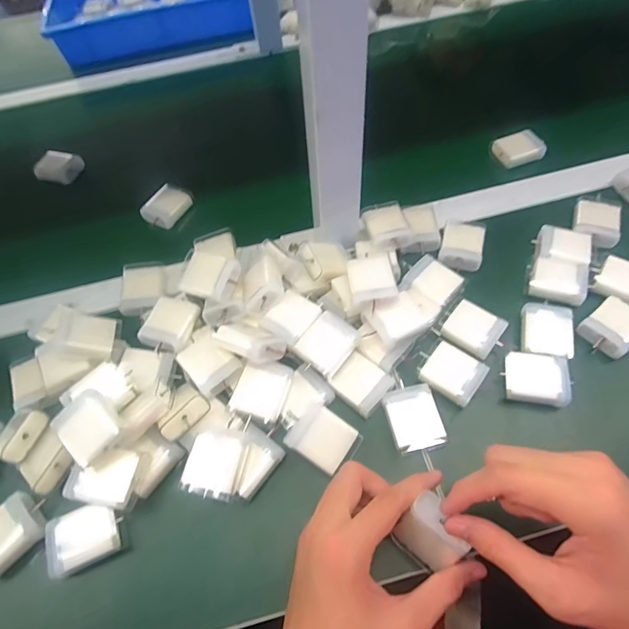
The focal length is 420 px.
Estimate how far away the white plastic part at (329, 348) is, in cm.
37.6
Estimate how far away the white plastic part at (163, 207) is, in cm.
50.2
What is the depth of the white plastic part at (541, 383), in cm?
36.2
